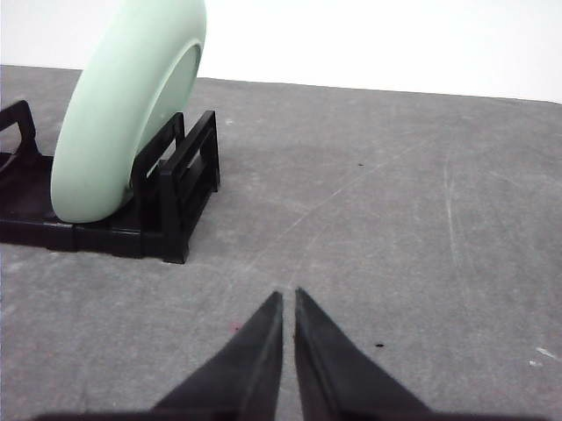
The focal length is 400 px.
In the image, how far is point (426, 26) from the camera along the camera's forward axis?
627 millimetres

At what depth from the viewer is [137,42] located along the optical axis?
0.702ft

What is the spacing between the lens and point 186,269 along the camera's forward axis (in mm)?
296

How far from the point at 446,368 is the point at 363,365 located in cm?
18.5

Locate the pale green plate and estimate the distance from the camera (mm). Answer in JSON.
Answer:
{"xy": [123, 132], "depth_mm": 227}

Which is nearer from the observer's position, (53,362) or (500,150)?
(53,362)

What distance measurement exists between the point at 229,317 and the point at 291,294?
0.152 ft

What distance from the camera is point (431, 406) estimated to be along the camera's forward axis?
0.709 feet

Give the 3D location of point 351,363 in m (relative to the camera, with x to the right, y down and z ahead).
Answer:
(0.013, 0.032, 0.081)

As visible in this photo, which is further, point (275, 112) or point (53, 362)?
point (275, 112)

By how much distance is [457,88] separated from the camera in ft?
2.214

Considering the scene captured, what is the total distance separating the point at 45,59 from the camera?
693mm

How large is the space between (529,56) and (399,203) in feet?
1.463

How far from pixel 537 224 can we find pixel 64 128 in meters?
0.383

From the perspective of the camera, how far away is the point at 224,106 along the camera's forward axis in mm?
584

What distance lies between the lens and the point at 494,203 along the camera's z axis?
1.294 ft

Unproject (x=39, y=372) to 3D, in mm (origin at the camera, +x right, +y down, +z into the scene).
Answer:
(-138, 91, 221)

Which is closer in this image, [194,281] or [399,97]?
[194,281]
